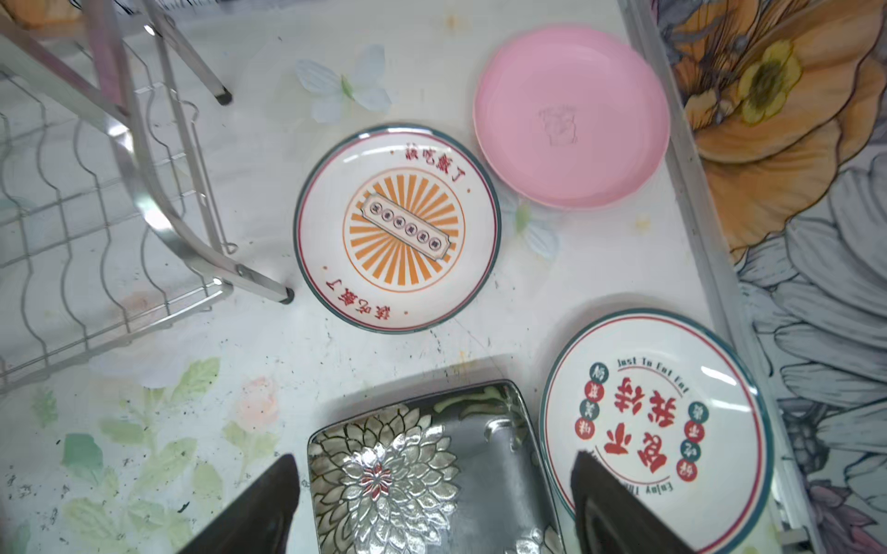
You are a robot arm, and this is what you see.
The sunburst plate at pixel 397,227 needs to end up where the pink plate at pixel 572,114 is; how far left/right, up/down and forward/back should it go by the camera's axes? [m] Use signs: + is right and down and forward.
[0.187, -0.119, 0.020]
Say right or left: where are the gripper jaws relative to the red-lettered plate at pixel 657,413 in the photo?
left
Is the gripper's fingertip position short of the red-lettered plate at pixel 657,413 after moving 0.08 metres forward?
Yes
